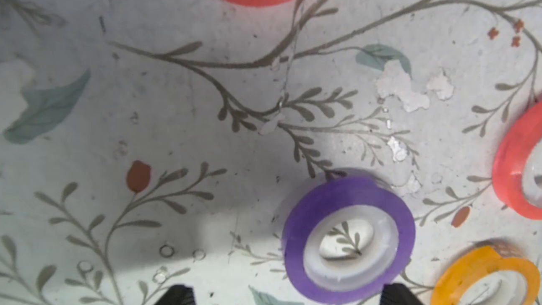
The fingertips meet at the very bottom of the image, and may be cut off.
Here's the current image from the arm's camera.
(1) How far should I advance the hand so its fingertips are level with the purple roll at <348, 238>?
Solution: About 0.9 inches
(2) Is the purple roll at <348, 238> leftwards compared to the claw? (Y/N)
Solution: N
